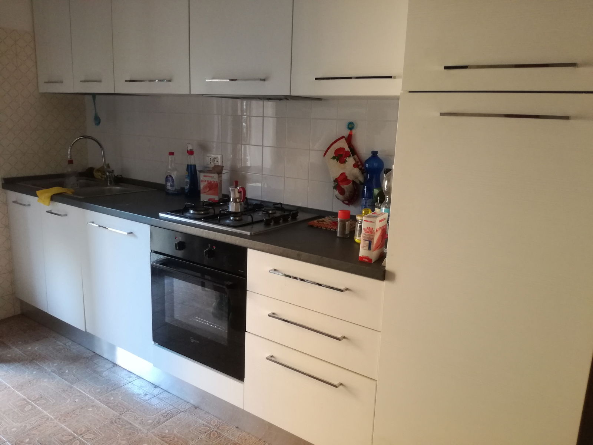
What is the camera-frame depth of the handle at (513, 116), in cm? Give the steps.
Edges: (439, 114), (570, 117)
Physical size across the view ≈ 35.8 cm
Apparent size = sqrt((570 - 439)^2 + (117 - 114)^2) = 131 px
Focal length ≈ 460 px
Depth = focal length * physical size / apparent size = 460 * 35.8 / 131 = 125.7 cm
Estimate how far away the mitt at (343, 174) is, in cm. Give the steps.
Edges: (336, 139), (355, 202)
Physical size across the view ≈ 31.2 cm
Apparent size = sqrt((355 - 336)^2 + (202 - 139)^2) = 66 px
Depth = focal length * physical size / apparent size = 460 * 31.2 / 66 = 217.5 cm
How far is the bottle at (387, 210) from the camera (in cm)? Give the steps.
Edges: (390, 169), (384, 251)
Physical size across the view ≈ 29.7 cm
Apparent size = sqrt((390 - 384)^2 + (251 - 169)^2) = 82 px
Depth = focal length * physical size / apparent size = 460 * 29.7 / 82 = 166.6 cm
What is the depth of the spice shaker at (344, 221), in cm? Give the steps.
Edges: (344, 209), (343, 237)
Physical size across the view ≈ 11.4 cm
Apparent size = sqrt((344 - 343)^2 + (237 - 209)^2) = 28 px
Depth = focal length * physical size / apparent size = 460 * 11.4 / 28 = 187.3 cm
